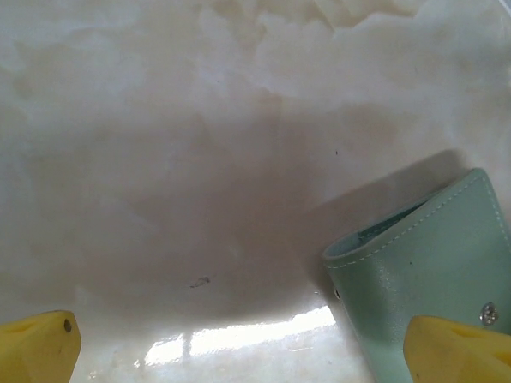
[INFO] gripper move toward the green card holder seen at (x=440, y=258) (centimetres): 7.2 to the right, then 0.2 up, then 3.2 forward
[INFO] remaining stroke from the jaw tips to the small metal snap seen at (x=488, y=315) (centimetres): 2.9
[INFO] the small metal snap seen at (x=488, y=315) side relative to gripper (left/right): right
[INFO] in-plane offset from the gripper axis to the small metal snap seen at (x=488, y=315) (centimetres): 9.5 to the right, then 2.3 down
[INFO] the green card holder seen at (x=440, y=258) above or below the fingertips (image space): above
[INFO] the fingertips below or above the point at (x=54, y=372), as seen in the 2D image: above
